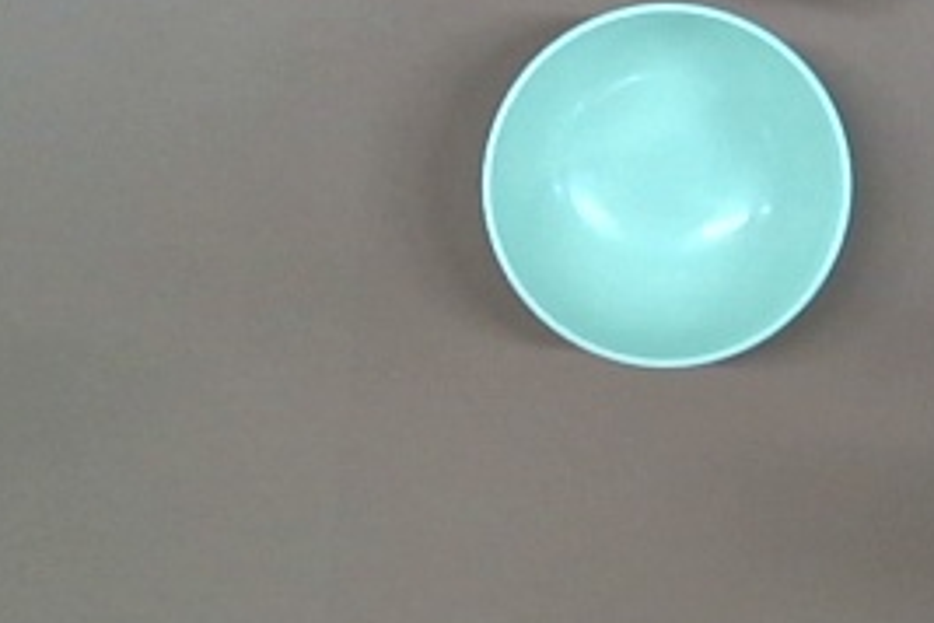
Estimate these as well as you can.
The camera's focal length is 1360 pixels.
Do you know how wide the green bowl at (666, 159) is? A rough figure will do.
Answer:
Approximately 14 cm
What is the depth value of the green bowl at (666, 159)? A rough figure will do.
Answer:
Approximately 55 cm
